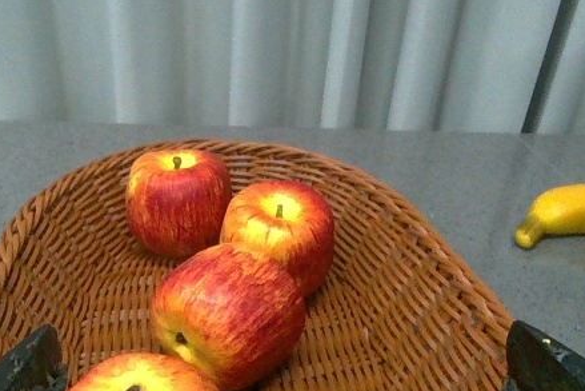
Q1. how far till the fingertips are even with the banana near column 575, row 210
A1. Counting only the direction the gripper points, the banana near column 575, row 210 is ahead of the jaw tips by 28.1 centimetres.

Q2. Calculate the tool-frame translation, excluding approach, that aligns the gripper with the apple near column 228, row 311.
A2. The alignment correction needed for the apple near column 228, row 311 in the gripper's own frame is 0.8 centimetres to the left and 8.2 centimetres down.

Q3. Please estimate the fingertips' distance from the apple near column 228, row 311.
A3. The gap from the gripper tips to the apple near column 228, row 311 is around 13.2 centimetres.

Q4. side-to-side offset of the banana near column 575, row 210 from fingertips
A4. The lateral move that lines the hand up with the banana near column 575, row 210 is 26.3 centimetres to the right.

